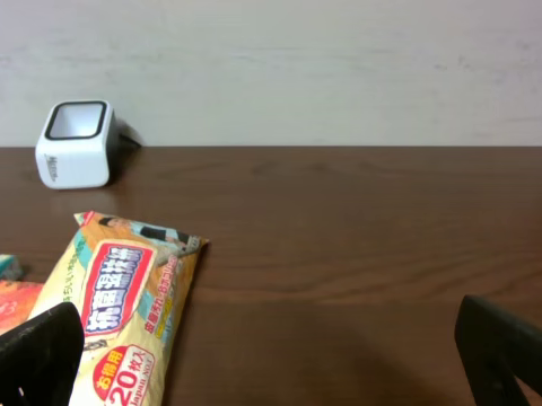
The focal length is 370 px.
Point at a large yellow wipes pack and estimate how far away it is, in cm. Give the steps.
Pixel: (122, 274)
Endpoints: (41, 294), (176, 332)
Size in the image = √((176 - 41)² + (332 - 294)²) = 140 px
Actual size ≈ 11.0 cm
Distance = focal length · actual size / size in the image = 370 · 11.0 / 140 = 29.1 cm
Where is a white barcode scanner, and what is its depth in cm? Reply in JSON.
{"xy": [77, 146], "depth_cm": 46.3}
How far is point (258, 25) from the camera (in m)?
0.52
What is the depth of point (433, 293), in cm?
32.7
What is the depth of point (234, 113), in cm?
58.4
